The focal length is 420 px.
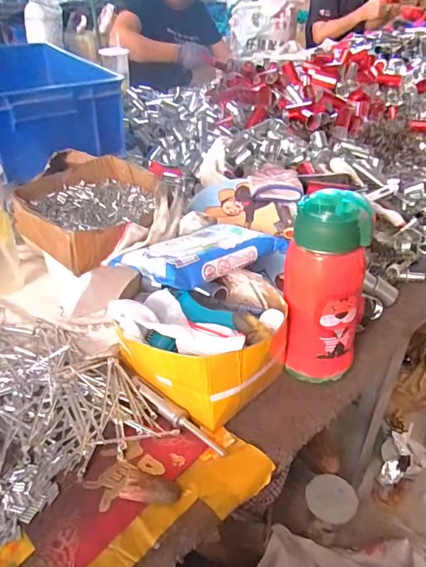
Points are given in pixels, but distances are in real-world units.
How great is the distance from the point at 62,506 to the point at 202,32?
194.3 cm

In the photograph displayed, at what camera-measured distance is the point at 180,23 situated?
1758mm

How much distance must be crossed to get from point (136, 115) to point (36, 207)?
53.7 cm

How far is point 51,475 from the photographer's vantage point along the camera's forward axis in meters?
0.393

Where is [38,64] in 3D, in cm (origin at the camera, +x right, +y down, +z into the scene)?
(-41.4, -52.0, 100.2)

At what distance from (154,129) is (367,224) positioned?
2.285 ft

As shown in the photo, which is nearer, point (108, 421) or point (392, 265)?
point (108, 421)

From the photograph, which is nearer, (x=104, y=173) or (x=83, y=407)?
(x=83, y=407)

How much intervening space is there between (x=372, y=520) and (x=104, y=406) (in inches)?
28.89

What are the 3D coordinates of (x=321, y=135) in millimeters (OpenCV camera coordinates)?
(218, -296, 849)

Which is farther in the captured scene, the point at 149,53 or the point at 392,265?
the point at 149,53

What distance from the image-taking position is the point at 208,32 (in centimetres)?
184.4

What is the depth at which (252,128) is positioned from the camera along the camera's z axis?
0.871 meters

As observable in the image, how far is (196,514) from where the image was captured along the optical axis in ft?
1.187

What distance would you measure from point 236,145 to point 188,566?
2.223ft

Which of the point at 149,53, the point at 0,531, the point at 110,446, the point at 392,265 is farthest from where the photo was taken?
the point at 149,53

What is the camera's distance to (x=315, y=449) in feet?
2.729

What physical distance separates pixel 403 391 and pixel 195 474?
0.821m

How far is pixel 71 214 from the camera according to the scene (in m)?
0.574

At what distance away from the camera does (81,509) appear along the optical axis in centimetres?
36.8

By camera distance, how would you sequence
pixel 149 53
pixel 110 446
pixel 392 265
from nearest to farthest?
pixel 110 446 < pixel 392 265 < pixel 149 53

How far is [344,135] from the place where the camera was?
856 millimetres

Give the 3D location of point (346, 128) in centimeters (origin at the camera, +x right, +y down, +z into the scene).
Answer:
(27.1, -31.5, 85.8)
